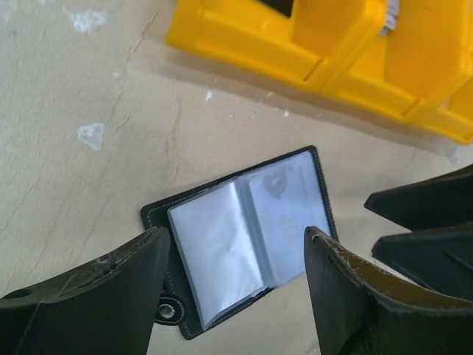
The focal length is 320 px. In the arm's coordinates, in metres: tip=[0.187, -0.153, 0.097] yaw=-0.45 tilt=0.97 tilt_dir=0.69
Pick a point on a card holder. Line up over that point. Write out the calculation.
Card holder: pixel (236, 221)
Spot straight below the gripper: (181, 219)
Gap right in the image ≈ 0.043 m
Gap up in the image ≈ -0.004 m
Image right, in the arm's axes = (cos(yaw), sin(yaw)) = (cos(-0.45), sin(-0.45)) = (0.900, -0.435)
Image up, in the arm's axes = (-sin(yaw), cos(yaw)) = (0.435, 0.900)
Move = gap right * image right + gap up * image up = 0.043 * (0.900, -0.435) + (-0.004) * (0.435, 0.900) = (0.037, -0.022) m
New position = tip + move = (0.187, -0.153) + (0.037, -0.022) = (0.224, -0.175) m
Distance to move = sqrt(0.037^2 + (-0.022)^2) = 0.043 m
Lined up to begin with (within 0.02 m)? 0.043 >= 0.02, so no
